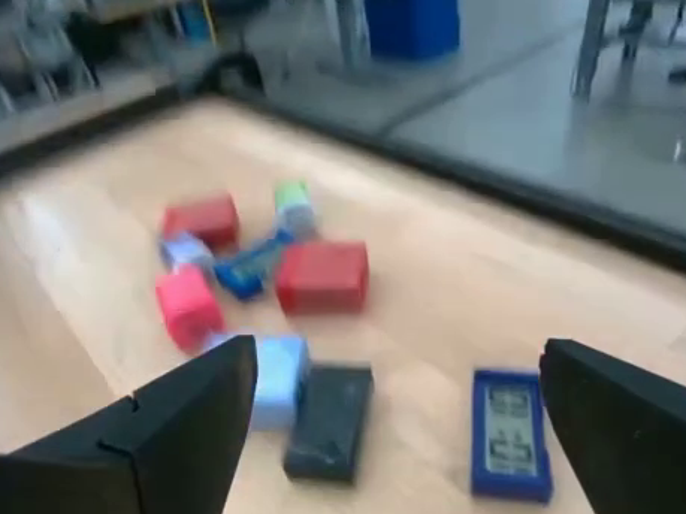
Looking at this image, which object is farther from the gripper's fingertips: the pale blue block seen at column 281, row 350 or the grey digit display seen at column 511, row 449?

the pale blue block

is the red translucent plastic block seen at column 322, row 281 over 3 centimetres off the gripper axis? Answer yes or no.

yes

